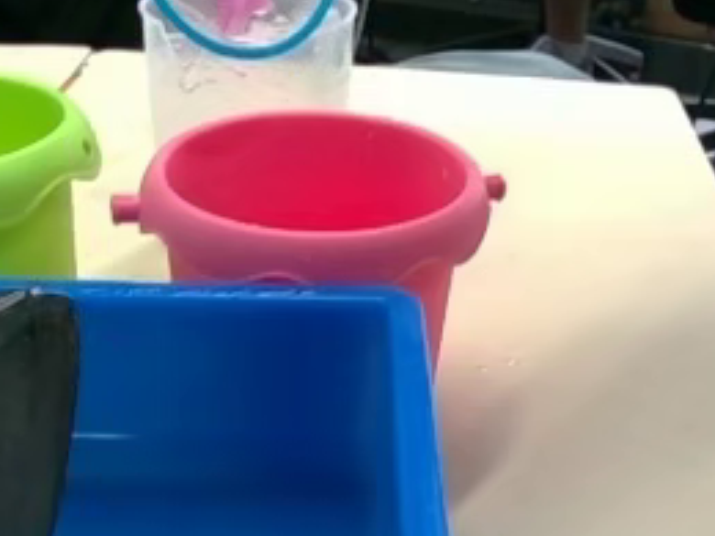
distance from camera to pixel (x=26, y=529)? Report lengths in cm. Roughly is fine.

8cm

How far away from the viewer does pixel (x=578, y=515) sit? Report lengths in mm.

329mm

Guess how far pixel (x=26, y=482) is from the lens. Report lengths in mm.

81mm

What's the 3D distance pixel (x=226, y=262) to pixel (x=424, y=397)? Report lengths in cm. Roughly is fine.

8cm

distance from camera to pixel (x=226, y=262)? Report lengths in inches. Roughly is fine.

12in

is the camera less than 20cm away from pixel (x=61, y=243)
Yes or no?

no

